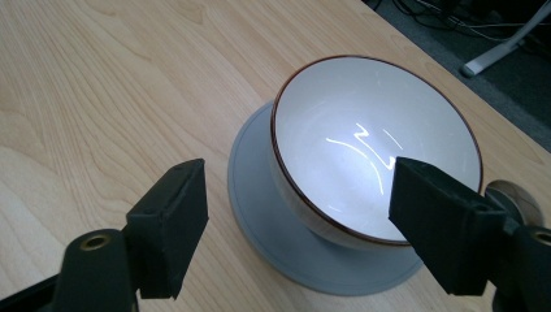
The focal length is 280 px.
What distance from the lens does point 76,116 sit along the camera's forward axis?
202mm

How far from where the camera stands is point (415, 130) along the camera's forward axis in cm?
17.1

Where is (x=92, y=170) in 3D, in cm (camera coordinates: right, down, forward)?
(-12.0, 1.0, 18.6)

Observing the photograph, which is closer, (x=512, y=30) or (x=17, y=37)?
(x=17, y=37)

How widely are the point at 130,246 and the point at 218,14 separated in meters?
0.268

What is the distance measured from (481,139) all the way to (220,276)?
0.836ft

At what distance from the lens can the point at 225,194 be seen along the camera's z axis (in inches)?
7.59

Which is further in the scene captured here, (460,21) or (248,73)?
(460,21)

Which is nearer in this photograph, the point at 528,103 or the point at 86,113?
the point at 86,113

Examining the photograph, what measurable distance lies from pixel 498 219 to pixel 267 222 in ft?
0.443

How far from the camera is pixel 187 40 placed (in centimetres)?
25.5

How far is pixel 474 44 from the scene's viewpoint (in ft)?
5.039

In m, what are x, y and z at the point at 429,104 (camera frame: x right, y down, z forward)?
(0.095, -0.031, 0.172)

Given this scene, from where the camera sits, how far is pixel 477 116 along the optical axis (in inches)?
10.68

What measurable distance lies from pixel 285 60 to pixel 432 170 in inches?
8.06

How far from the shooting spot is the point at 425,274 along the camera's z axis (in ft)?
0.617

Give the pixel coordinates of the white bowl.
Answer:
(369,161)

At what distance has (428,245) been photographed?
79 mm

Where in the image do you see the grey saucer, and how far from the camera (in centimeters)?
(260, 215), 18.5 centimeters
